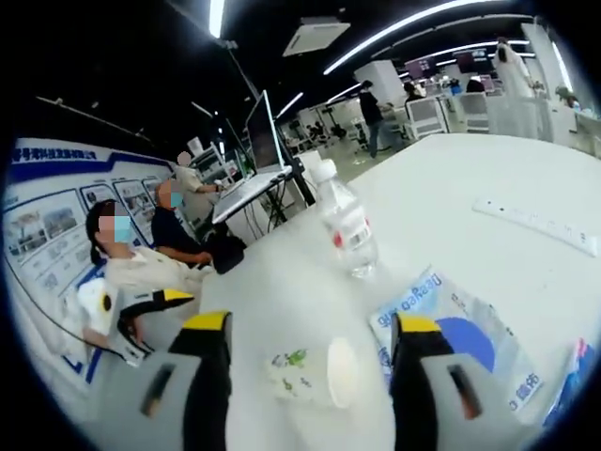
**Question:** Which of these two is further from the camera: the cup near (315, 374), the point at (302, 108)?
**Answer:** I'd go with the point at (302, 108).

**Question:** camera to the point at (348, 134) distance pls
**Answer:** The depth is 4.803 metres.

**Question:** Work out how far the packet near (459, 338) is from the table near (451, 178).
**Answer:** About 0.409 metres.

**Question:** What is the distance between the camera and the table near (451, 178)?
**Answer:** 0.391 metres, roughly.

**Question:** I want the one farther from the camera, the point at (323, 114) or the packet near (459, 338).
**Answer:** Farther: the point at (323, 114)

